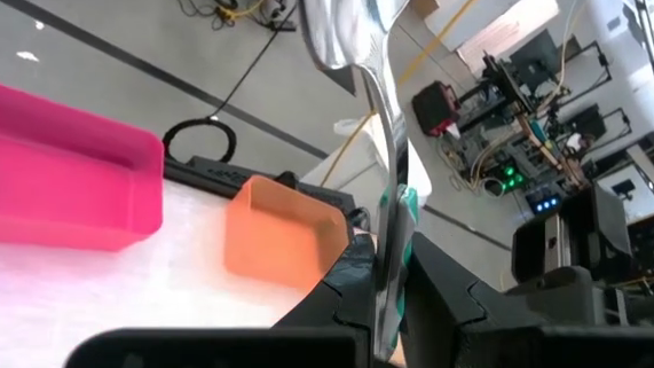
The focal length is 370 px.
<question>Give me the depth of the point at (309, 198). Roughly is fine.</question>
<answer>0.6 metres</answer>
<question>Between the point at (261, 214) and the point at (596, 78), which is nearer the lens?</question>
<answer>the point at (261, 214)</answer>
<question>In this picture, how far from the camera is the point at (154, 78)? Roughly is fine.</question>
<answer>1.7 metres</answer>
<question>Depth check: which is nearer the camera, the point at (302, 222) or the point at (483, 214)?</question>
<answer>the point at (302, 222)</answer>
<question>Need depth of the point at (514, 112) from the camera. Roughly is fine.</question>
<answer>4.1 metres</answer>
